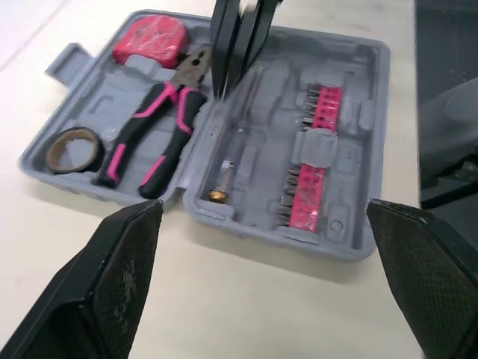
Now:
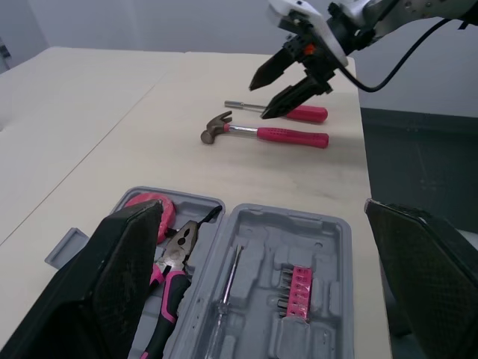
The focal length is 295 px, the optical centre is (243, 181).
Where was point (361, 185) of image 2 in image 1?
[403, 17]
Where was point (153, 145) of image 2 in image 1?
out of view
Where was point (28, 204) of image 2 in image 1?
[19, 33]
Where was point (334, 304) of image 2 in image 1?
[364, 120]
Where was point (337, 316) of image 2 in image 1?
[367, 131]
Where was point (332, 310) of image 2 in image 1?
[362, 125]
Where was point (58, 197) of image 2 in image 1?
[53, 26]
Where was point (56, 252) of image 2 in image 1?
[57, 64]
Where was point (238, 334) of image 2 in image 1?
[259, 147]
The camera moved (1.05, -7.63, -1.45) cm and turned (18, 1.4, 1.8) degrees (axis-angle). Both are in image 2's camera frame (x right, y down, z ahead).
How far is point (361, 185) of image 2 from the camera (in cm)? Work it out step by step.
Same point in image 1: (403, 17)
Lens distortion: small
Corrected for the turn = (403, 17) rotated by (-18, -1.4, -1.8) degrees = (374, 120)
Parallax in y = 120 - 185 = -65 px
Pixels from centre = 120 - 181 = -61 px
Depth = (focal length * move down - pixels from centre * move ahead) / parallax = (295 * (-7.63) - (-61) * (-1.45)) / (-65) = (-2250.85 - 88.45) / (-65) = -2339.3 / (-65) = 36.0 cm
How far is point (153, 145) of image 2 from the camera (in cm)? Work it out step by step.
Same point in image 1: out of view, so can't triangulate
Depth by eye: about 42.5 cm
